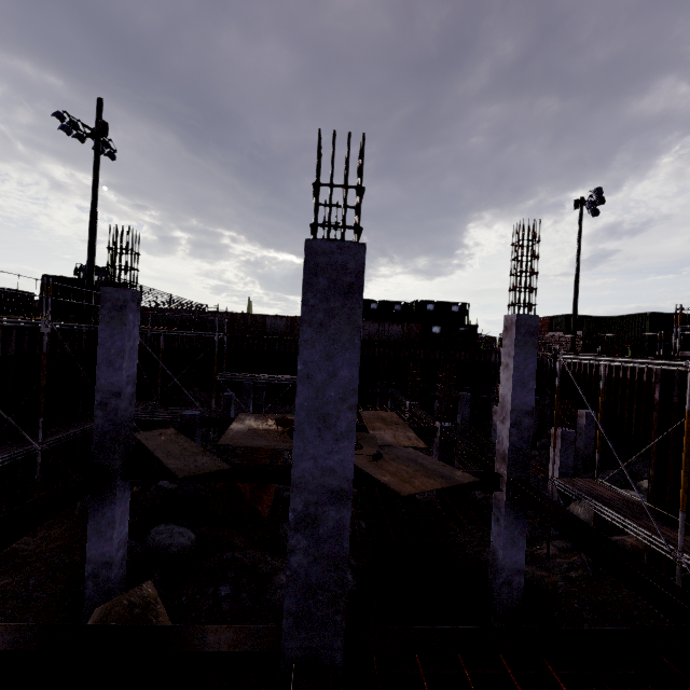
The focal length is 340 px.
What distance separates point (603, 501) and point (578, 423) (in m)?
12.0

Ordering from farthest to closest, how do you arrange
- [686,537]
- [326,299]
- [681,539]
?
1. [686,537]
2. [681,539]
3. [326,299]

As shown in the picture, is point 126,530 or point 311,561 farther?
point 126,530

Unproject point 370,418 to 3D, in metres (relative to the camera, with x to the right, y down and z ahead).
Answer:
(1.07, 3.12, 14.57)

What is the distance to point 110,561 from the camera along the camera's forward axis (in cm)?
809

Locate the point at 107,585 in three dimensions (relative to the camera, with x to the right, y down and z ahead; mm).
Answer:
(-5577, 5653, 8094)

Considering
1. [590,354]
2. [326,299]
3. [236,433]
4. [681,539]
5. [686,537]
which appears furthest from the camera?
[590,354]

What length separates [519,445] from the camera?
8.67 meters

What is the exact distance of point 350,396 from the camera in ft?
11.1

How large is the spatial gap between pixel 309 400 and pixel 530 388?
7.33 meters

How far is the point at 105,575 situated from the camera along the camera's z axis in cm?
809

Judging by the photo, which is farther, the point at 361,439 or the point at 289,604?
the point at 361,439

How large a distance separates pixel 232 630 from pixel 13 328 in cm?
1335

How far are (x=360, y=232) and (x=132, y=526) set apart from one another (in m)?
13.4

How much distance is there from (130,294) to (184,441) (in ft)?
14.6

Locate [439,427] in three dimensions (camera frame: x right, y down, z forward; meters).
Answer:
(3.75, 3.28, 13.71)

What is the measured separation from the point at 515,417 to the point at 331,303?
7252mm

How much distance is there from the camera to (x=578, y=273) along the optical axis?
25.0 meters

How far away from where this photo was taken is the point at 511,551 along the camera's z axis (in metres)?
8.68

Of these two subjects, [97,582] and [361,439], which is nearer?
[97,582]

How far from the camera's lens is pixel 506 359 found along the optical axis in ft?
29.5

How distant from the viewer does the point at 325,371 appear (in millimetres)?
3371

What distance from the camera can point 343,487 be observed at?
3.39 metres
